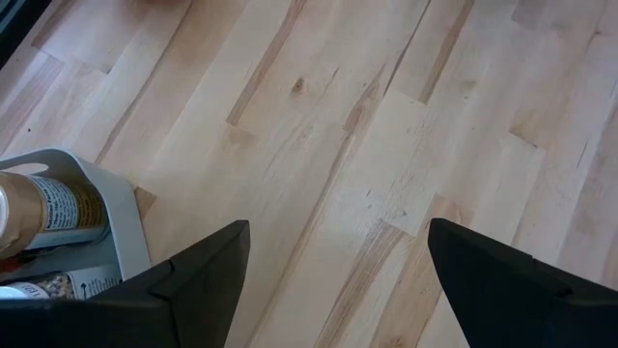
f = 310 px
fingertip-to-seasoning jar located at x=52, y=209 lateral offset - left: 19.2 cm
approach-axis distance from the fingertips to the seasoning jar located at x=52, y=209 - 9.9 cm
